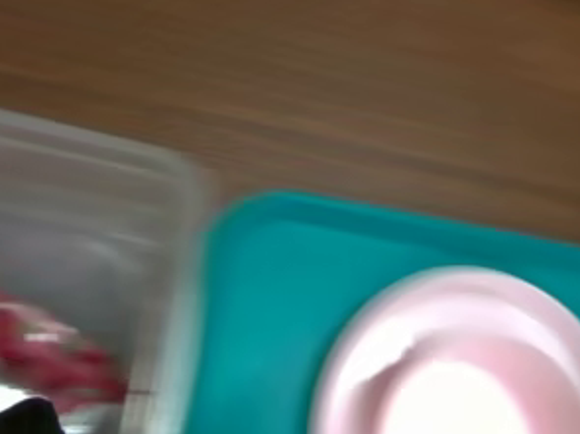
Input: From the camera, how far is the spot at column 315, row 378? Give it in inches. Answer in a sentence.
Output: In camera coordinates, the spot at column 315, row 378 has a depth of 13.5 inches.
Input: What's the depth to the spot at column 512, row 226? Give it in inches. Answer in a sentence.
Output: The camera sees the spot at column 512, row 226 at a depth of 15.5 inches.
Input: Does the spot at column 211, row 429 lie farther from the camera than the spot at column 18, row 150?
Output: yes
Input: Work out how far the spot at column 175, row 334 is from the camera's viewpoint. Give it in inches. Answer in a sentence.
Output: The spot at column 175, row 334 is at a depth of 13.1 inches.
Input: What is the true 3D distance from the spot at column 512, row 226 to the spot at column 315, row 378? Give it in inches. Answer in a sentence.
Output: The straight-line distance between the spot at column 512, row 226 and the spot at column 315, row 378 is 6.3 inches.
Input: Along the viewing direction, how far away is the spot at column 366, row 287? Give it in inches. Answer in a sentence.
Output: By my estimate, the spot at column 366, row 287 is 14.2 inches from the camera.
